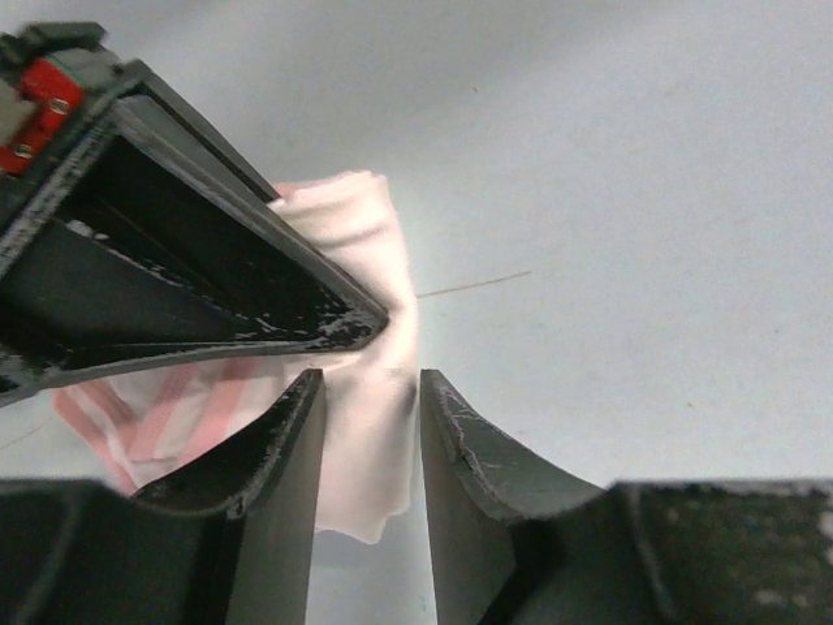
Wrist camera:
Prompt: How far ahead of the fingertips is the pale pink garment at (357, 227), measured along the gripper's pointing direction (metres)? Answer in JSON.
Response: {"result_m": 0.036}

